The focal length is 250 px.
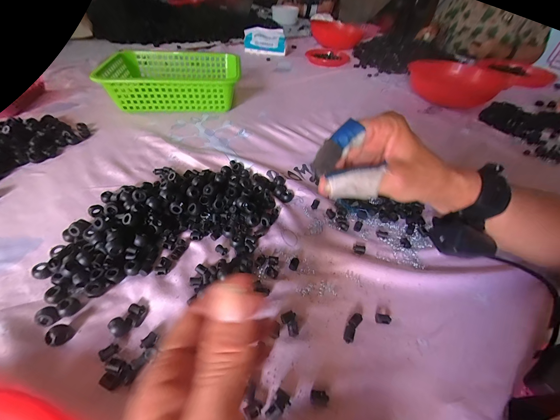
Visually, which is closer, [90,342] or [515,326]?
[90,342]

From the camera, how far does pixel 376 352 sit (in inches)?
9.26

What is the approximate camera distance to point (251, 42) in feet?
2.924

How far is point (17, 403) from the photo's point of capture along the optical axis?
0.176m

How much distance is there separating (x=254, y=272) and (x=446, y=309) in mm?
215

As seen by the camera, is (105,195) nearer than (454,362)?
No

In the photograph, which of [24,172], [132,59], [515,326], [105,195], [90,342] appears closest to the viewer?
[90,342]

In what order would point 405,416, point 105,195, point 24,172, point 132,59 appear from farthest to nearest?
point 132,59
point 24,172
point 105,195
point 405,416

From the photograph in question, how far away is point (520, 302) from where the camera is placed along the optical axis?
0.278 metres

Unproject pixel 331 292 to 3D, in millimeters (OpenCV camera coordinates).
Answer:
(57, 93, 279)

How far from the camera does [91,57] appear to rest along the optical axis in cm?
77.4

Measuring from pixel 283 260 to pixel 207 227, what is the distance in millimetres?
108

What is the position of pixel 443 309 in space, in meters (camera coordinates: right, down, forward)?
(0.179, 0.109, 0.272)

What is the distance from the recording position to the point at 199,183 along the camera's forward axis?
356 millimetres

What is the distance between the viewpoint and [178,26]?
3.298 ft

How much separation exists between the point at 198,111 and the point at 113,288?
1.422 ft

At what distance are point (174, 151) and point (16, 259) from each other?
25.3 cm

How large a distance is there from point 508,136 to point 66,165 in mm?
869

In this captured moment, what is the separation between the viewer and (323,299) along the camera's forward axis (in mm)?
272

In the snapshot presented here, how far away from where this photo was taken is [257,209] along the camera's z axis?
34.7cm

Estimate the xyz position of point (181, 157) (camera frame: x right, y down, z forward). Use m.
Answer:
(-0.171, -0.092, 0.434)

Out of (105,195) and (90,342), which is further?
(105,195)

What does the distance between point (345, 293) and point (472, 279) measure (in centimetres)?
15.4
